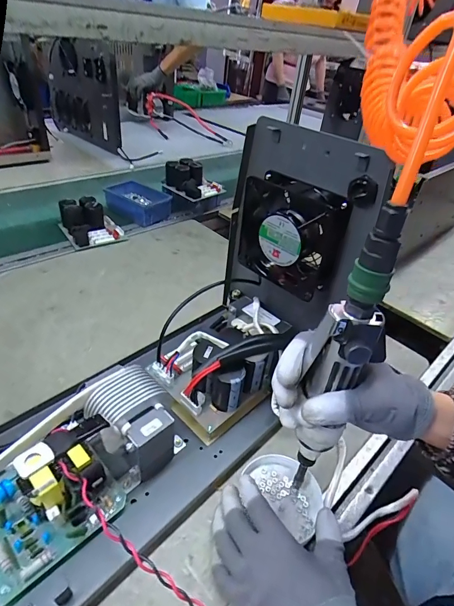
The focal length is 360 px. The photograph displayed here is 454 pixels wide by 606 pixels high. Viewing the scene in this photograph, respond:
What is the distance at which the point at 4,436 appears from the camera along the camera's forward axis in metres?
0.38

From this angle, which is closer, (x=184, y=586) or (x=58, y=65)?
(x=184, y=586)

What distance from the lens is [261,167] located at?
0.44 metres

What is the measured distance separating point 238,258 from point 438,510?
1.536ft

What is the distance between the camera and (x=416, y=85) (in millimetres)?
285

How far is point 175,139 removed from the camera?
1.57 metres

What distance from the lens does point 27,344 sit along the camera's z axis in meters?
0.52

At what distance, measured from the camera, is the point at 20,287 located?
61.0cm

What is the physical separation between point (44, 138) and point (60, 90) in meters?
0.39

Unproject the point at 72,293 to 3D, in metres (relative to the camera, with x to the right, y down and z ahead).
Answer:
(-0.263, -0.016, 0.610)

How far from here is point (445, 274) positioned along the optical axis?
0.79m

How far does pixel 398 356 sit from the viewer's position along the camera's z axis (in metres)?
0.58

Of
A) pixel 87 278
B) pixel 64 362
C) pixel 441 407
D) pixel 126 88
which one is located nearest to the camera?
pixel 441 407

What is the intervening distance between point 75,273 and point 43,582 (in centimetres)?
47.3

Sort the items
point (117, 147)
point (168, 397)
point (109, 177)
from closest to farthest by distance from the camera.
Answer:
point (168, 397), point (109, 177), point (117, 147)

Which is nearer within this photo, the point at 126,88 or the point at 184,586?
the point at 184,586

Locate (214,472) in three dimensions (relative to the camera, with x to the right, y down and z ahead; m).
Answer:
(-0.013, 0.182, 0.385)

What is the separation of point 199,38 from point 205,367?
0.66 m

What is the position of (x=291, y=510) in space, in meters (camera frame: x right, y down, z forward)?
(0.066, 0.210, 0.364)

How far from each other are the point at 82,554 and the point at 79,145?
4.385 feet

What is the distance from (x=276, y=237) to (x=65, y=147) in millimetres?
974

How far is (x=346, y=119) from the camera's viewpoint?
151.4 cm

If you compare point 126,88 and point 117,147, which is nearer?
point 117,147
